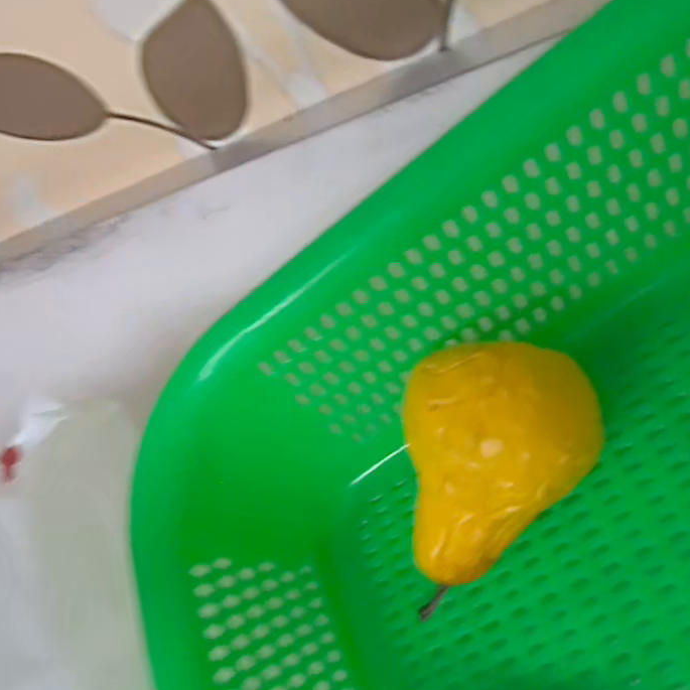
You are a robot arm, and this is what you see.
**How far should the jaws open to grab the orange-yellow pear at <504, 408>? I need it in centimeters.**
6.0 centimeters

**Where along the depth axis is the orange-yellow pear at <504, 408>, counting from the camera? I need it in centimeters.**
22.2 centimeters

